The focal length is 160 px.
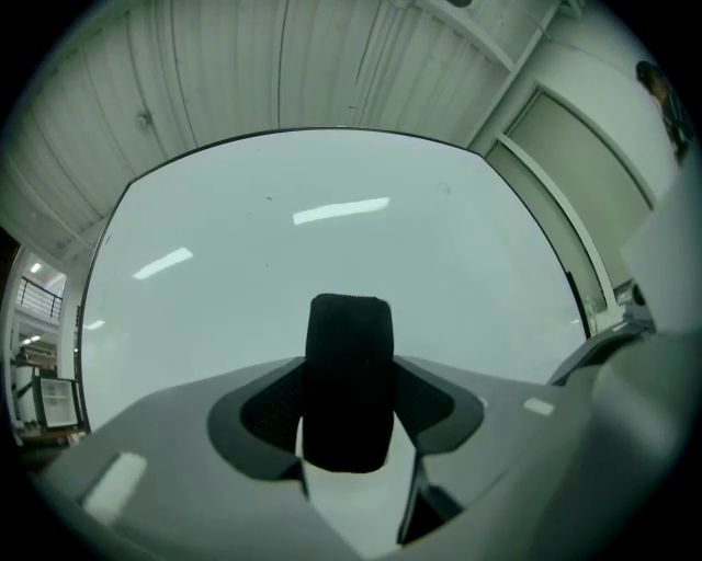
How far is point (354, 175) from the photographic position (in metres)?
0.235

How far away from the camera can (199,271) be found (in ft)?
0.464

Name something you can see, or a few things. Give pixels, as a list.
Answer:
- tall pale panel (580, 164)
- ribbed panel ceiling (274, 66)

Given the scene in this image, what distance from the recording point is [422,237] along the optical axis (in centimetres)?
20.7

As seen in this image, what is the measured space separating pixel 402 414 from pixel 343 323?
6.1 cm

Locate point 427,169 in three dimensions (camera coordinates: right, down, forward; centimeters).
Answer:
(15.9, -22.9, 28.9)

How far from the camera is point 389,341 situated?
9.7cm

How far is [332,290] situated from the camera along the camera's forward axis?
15.9cm

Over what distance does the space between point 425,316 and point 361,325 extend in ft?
0.332

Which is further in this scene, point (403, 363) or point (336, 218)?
point (336, 218)

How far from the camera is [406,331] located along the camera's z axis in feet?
0.508

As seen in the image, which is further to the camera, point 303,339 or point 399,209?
point 399,209

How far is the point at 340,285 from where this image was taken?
0.162 metres

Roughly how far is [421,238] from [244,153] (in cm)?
33.5

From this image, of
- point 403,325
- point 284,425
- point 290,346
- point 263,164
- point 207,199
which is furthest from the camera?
point 263,164

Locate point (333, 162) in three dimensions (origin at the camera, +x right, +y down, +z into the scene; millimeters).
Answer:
(-28, -194, 241)

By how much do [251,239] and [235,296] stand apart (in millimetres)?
66

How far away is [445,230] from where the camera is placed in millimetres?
221
